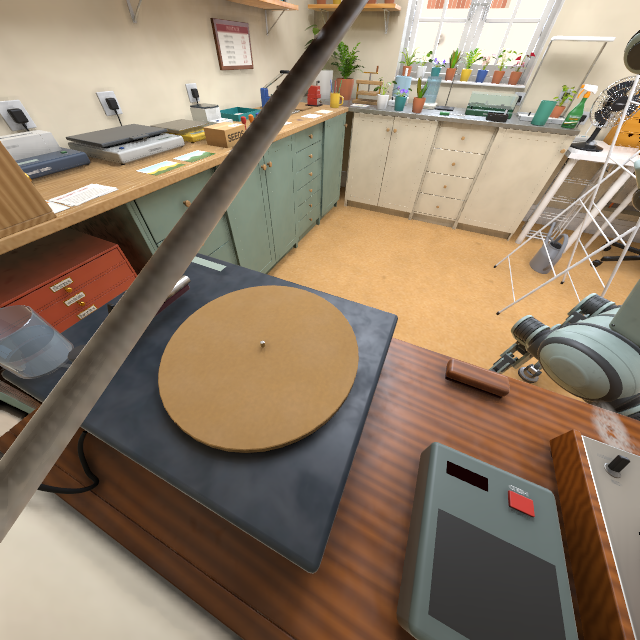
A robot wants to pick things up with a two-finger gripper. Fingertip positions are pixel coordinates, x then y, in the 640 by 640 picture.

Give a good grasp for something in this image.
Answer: [[471, 362], [475, 400]]

